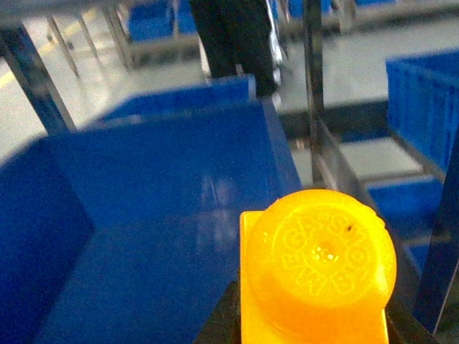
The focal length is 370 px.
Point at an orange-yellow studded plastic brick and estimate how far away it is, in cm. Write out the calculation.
Location: (319, 254)
Opposite edges: (242, 309), (384, 306)
Apparent size = √((384 − 242)² + (309 − 306)²) = 142 px
Actual size ≈ 2.8 cm
Depth = focal length × actual size ÷ apparent size = 370 × 2.8 ÷ 142 = 7.3 cm
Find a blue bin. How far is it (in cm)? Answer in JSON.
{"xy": [102, 232], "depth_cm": 60.5}
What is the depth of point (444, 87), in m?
0.64
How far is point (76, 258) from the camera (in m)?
0.55
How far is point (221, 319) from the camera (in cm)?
7.2
